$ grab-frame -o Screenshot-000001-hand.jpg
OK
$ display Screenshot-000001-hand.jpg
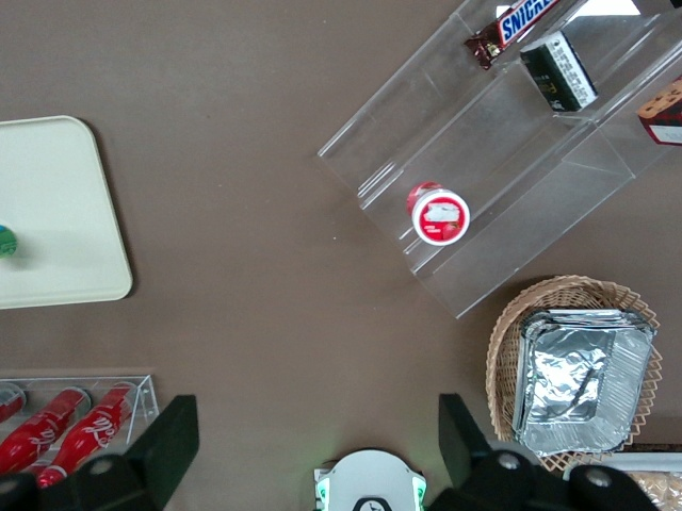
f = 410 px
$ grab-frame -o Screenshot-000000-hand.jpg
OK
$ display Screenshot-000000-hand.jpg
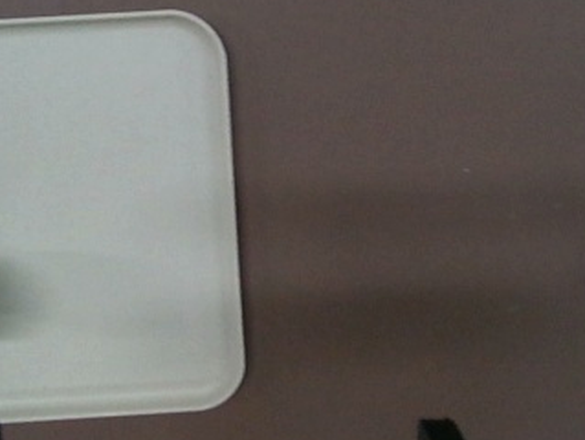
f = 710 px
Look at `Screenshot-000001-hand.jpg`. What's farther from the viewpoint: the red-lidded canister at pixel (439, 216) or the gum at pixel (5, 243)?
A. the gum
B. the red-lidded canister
A. the gum
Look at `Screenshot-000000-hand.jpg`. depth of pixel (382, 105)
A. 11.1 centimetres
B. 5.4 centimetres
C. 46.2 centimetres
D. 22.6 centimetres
C. 46.2 centimetres
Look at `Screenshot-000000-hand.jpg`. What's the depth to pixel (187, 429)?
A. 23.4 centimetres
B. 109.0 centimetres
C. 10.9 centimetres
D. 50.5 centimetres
D. 50.5 centimetres
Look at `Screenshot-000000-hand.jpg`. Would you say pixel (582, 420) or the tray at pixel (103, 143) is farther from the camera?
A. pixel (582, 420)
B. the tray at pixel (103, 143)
A. pixel (582, 420)
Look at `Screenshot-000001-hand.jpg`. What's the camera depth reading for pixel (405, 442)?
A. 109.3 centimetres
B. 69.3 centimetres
B. 69.3 centimetres
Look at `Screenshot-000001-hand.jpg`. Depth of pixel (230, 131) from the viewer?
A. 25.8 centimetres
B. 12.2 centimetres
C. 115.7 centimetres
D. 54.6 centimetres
D. 54.6 centimetres
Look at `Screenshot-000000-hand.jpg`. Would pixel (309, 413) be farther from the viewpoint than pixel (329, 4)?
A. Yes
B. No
A. Yes
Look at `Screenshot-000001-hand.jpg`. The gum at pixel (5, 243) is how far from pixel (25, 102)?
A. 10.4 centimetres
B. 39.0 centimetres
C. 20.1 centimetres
C. 20.1 centimetres
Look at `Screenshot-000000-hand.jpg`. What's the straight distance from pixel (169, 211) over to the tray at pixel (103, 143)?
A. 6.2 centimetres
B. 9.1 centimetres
A. 6.2 centimetres
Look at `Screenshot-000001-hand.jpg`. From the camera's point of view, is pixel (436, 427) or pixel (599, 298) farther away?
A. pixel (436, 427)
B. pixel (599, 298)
A. pixel (436, 427)
